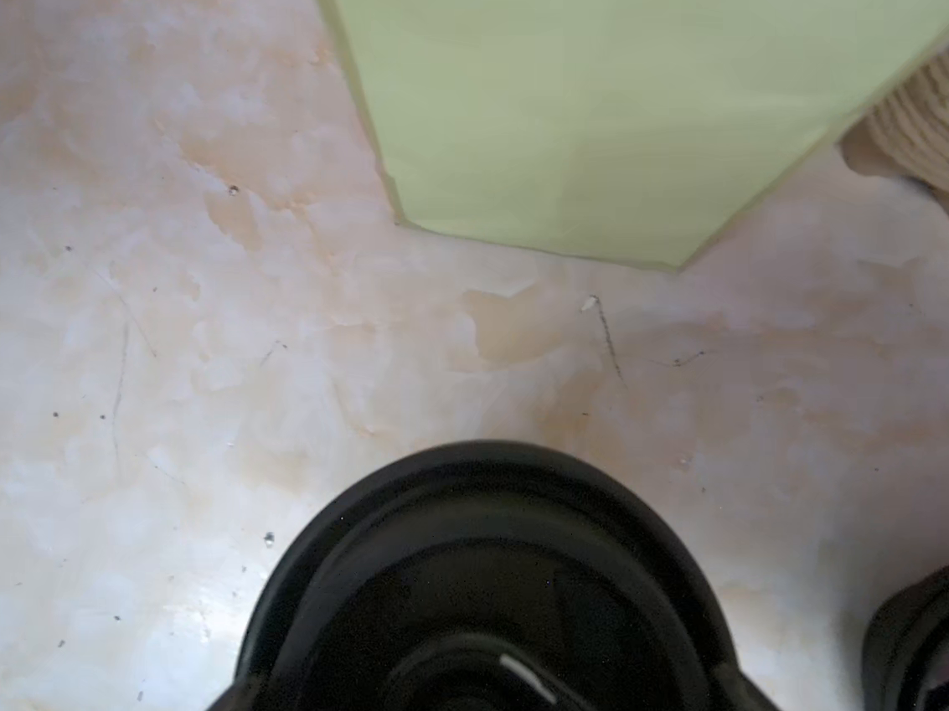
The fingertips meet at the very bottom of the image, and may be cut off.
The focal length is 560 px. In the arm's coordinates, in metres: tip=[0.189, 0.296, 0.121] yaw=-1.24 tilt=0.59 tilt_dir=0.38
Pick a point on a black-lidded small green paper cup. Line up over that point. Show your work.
Black-lidded small green paper cup: pixel (468, 544)
Spot straight below the gripper: (479, 699)
Gap right in the image ≈ -0.001 m
Gap up in the image ≈ 0.025 m
Image right, in the arm's axes = (cos(yaw), sin(yaw)) = (cos(-1.24), sin(-1.24)) = (0.325, -0.946)
Image up, in the arm's axes = (-sin(yaw), cos(yaw)) = (0.946, 0.325)
Move = gap right × image right + gap up × image up = -0.001 × (0.325, -0.946) + 0.025 × (0.946, 0.325) = (0.023, 0.009) m
Target = tip + move = (0.189, 0.296) + (0.023, 0.009) = (0.212, 0.305) m
Length of the move = √(0.023² + 0.009²) = 0.025 m
Lined up before moving (within 0.02 m)? 0.025 ≥ 0.02, so no
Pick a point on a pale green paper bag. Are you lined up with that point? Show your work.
Pale green paper bag: pixel (573, 59)
Spot straight below the gripper: (479, 699)
Gap right in the image ≈ 0.017 m
Gap up in the image ≈ 0.103 m
Image right, in the arm's axes = (cos(yaw), sin(yaw)) = (cos(-1.24), sin(-1.24)) = (0.325, -0.946)
Image up, in the arm's axes = (-sin(yaw), cos(yaw)) = (0.946, 0.325)
Move = gap right × image right + gap up × image up = 0.017 × (0.325, -0.946) + 0.103 × (0.946, 0.325) = (0.103, 0.017) m
Target = tip + move = (0.189, 0.296) + (0.103, 0.017) = (0.292, 0.313) m
Length of the move = √(0.103² + 0.017²) = 0.104 m
Lined up (within 0.02 m)? 0.104 ≥ 0.02, so no
